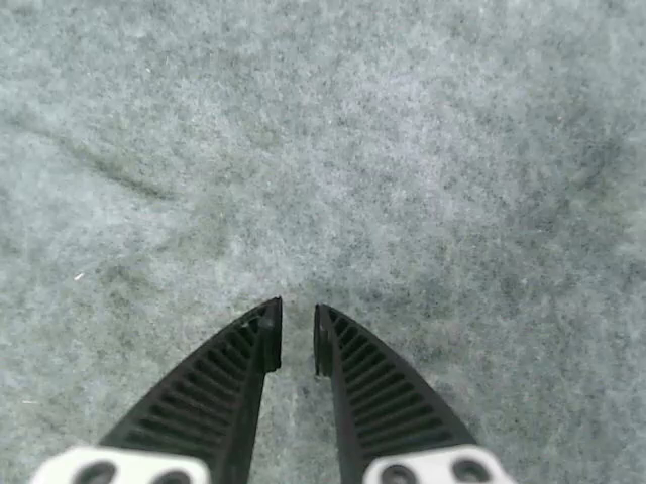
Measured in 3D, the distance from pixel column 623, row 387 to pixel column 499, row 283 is 5 centimeters.
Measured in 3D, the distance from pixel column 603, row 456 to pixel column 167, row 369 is 13 centimeters.
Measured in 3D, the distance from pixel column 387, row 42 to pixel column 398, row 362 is 10 centimeters.
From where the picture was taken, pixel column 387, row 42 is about 15 centimeters away.
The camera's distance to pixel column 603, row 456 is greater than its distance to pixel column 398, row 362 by 3 centimeters.
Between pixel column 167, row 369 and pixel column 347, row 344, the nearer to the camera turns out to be pixel column 347, row 344.
